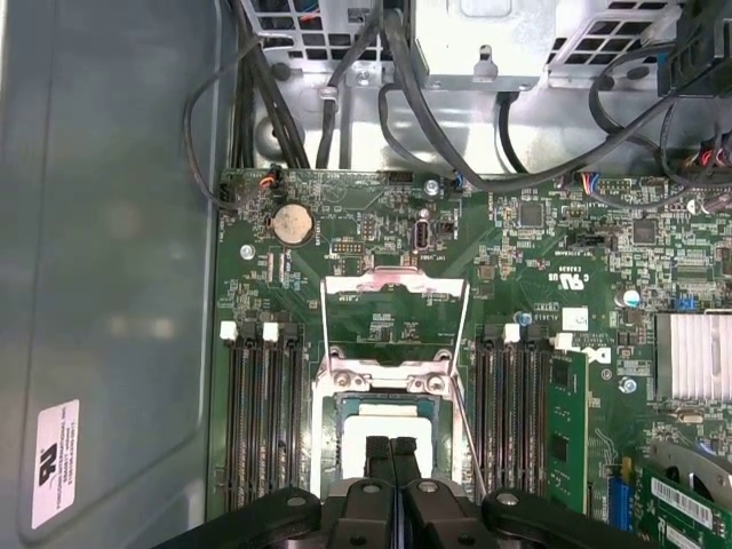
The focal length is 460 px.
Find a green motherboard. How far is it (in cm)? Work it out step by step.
Position in the image: (570, 277)
Opposite edges: (214, 339), (657, 367)
Size in pixels = sqrt((657 - 214)**2 + (367 - 339)**2) = 444 px
Actual size ~ 22.6 cm
Depth = focal length * actual size / size in pixels = 460 * 22.6 / 444 = 23.4 cm
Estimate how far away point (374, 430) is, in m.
0.219
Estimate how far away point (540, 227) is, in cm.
23.3
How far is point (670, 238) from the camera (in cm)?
23.1
